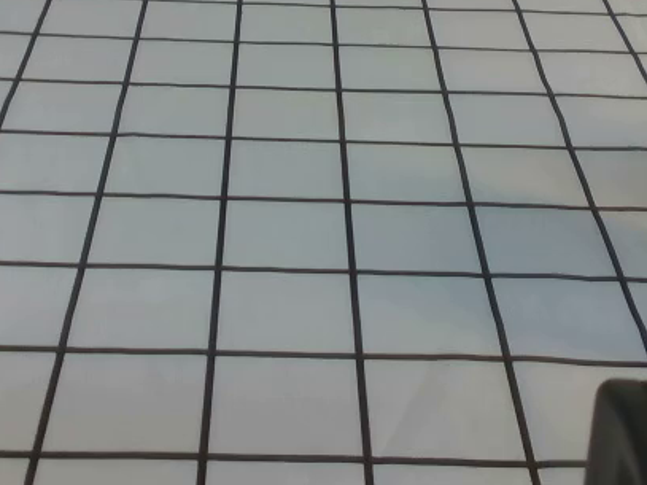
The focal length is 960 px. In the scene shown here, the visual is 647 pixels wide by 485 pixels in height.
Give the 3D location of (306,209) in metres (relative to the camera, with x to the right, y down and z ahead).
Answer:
(-0.007, -0.014, 0.412)

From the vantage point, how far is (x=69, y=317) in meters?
0.359

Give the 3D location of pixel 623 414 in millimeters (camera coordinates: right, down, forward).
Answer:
(32, 18, 105)

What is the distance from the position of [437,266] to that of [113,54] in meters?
0.214

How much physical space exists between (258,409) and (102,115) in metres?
0.187

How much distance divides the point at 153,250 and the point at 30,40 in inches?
6.92

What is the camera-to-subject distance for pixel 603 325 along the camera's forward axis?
0.371 m

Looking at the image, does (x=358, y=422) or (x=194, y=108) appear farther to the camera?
(x=194, y=108)

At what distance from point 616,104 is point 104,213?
25.5 cm

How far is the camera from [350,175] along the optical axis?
42.9 centimetres

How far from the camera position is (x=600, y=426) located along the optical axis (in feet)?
0.375

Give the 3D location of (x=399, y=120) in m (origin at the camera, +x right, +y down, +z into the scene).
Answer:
(0.037, -0.059, 0.463)

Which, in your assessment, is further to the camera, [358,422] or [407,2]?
[407,2]

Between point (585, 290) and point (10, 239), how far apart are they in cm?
23.0

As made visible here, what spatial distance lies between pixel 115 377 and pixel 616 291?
195mm

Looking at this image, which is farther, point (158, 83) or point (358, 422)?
point (158, 83)

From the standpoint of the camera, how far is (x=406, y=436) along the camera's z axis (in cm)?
32.8

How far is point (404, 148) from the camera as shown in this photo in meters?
0.446

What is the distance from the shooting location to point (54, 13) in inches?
20.46

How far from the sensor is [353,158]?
1.440ft

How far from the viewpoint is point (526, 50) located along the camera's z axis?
51.5 cm
